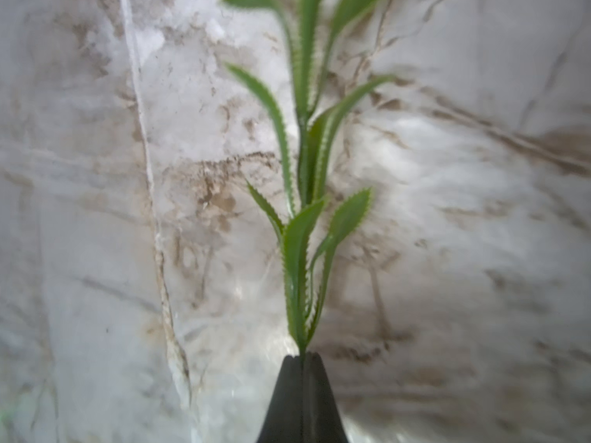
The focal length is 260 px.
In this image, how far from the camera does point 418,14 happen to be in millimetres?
96

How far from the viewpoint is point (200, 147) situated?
0.403ft

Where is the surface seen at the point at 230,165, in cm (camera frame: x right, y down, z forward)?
(-2.9, -2.3, 11.8)

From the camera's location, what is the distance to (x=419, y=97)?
9.5cm

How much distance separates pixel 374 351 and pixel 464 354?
30 millimetres

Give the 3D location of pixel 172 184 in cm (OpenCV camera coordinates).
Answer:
(-5.9, -1.6, 12.7)

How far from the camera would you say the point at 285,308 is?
0.109 m

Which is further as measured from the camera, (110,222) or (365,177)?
(110,222)

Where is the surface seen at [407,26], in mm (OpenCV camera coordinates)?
(42, -69, 97)

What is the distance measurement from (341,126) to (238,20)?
6.8 centimetres

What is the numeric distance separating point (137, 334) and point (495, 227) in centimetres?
16.1

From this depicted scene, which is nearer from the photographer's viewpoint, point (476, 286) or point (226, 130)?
point (476, 286)

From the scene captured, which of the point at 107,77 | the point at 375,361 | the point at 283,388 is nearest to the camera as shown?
the point at 283,388

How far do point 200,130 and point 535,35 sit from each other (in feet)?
0.433

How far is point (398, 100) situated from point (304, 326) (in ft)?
0.289

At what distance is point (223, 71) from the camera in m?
0.120

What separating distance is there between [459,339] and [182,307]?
116 millimetres

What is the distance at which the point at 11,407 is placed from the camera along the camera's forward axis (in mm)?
159

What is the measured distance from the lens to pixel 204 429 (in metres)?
0.120

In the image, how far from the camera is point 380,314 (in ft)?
0.322

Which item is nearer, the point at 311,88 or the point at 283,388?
the point at 283,388

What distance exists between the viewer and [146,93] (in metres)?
0.133

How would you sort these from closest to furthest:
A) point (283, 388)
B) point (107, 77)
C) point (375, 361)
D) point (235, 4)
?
point (283, 388) → point (375, 361) → point (235, 4) → point (107, 77)
